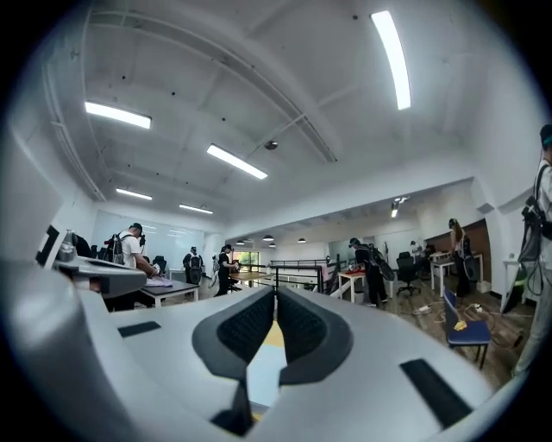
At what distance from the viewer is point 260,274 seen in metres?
3.497

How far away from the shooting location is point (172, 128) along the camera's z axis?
199.0 centimetres

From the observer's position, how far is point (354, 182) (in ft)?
8.347

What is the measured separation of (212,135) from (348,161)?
3179mm

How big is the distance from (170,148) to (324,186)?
13.386ft

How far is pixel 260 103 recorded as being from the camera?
1803 millimetres

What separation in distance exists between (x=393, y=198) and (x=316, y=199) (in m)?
1.697

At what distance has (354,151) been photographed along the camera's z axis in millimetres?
2632

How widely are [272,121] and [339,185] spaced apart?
1.985 metres

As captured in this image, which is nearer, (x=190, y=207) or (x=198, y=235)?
(x=190, y=207)

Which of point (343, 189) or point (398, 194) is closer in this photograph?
point (398, 194)

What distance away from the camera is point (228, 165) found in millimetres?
3430

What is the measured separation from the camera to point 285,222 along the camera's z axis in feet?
12.111

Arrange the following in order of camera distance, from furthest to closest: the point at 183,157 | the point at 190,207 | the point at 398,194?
the point at 190,207 > the point at 183,157 > the point at 398,194

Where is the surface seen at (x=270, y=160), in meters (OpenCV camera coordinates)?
(-0.212, -1.666, 3.281)

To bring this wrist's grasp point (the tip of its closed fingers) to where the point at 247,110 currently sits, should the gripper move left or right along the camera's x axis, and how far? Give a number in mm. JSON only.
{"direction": "left", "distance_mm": 552}

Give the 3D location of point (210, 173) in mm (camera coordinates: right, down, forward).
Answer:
(-2182, -1550, 3745)

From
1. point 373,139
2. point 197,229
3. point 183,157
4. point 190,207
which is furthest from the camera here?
point 197,229

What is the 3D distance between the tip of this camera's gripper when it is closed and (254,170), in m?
2.559

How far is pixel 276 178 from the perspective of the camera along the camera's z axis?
407.2 centimetres

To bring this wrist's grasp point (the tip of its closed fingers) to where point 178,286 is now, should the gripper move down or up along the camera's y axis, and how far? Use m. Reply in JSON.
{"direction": "down", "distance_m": 0.914}

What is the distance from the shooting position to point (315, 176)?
328.7cm

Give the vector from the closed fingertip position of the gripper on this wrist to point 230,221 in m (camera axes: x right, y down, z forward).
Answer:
(-2.242, -0.099, 5.837)

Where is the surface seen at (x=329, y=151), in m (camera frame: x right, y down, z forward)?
(1.167, -1.606, 2.626)

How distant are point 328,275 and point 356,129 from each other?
332.2cm

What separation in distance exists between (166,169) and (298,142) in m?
4.064

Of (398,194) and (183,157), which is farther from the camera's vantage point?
(183,157)
